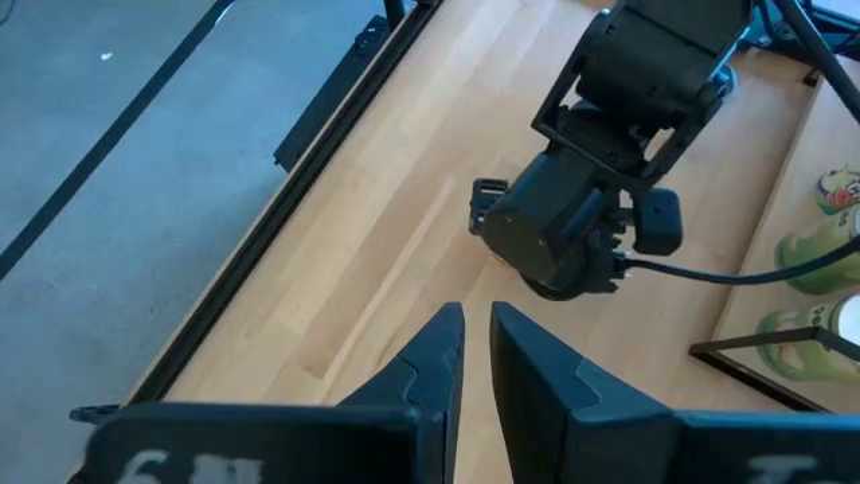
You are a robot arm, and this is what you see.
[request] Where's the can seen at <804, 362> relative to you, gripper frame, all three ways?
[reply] right 31.2 cm, down 16.8 cm and forward 22.4 cm
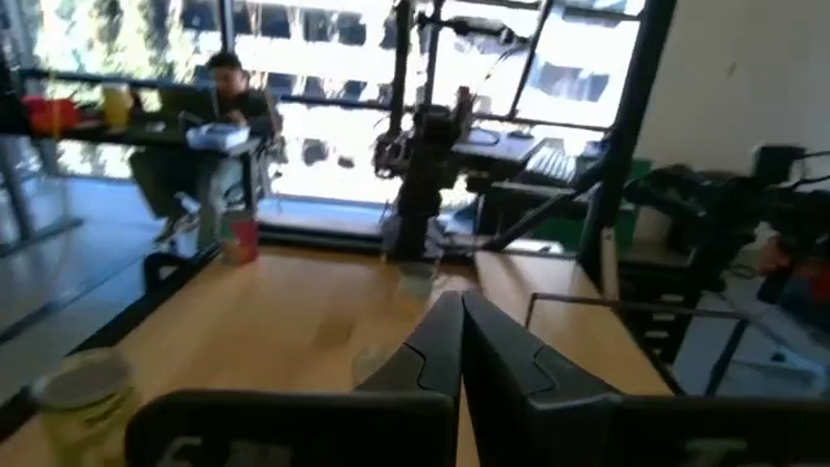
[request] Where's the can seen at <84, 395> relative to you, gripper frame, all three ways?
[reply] left 28.0 cm, down 17.8 cm and forward 17.3 cm
